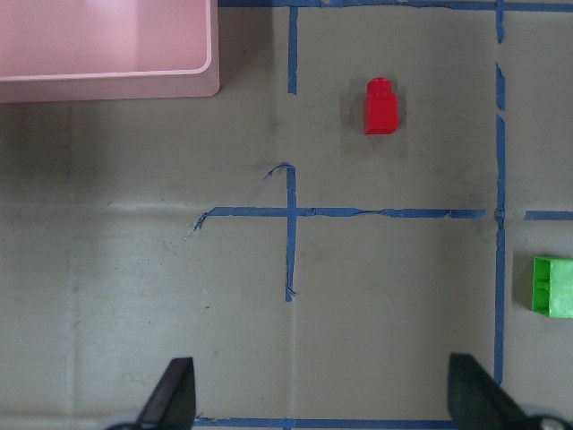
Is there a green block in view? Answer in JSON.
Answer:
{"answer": true}
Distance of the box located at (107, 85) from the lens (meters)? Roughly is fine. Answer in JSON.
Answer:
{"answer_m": 0.40}
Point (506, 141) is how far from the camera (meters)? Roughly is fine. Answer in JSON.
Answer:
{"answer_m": 0.47}
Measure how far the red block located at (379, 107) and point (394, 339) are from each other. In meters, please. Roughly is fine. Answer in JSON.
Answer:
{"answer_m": 0.26}
